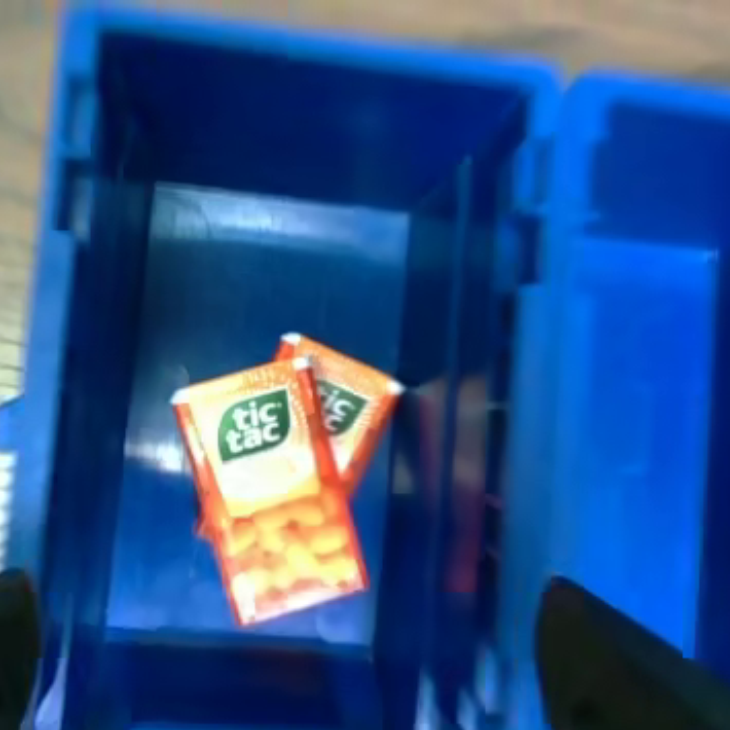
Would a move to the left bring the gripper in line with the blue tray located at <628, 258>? no
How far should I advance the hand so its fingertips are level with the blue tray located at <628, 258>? The blue tray located at <628, 258>: 153 mm.
